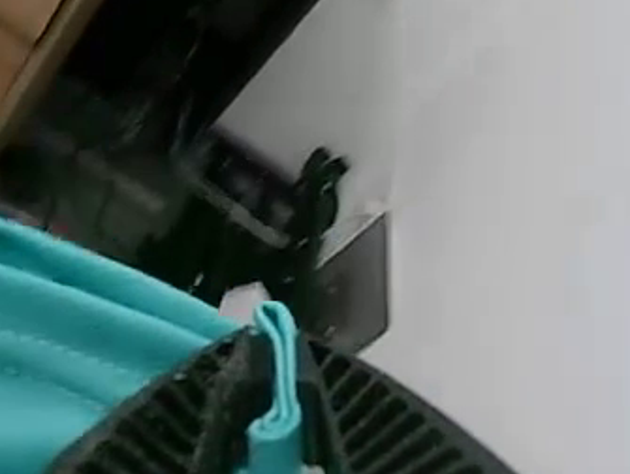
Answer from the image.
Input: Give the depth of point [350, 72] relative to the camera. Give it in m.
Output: roughly 1.57 metres
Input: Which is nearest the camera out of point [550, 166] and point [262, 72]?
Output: point [550, 166]
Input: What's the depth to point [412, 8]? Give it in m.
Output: roughly 1.50 metres
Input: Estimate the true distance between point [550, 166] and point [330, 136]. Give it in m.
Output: roughly 0.67 metres
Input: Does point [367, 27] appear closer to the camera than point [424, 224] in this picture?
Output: no
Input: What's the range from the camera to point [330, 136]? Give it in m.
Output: roughly 1.65 metres
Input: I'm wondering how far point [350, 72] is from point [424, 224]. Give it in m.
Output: roughly 0.45 metres
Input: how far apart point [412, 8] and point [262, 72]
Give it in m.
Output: roughly 0.29 metres
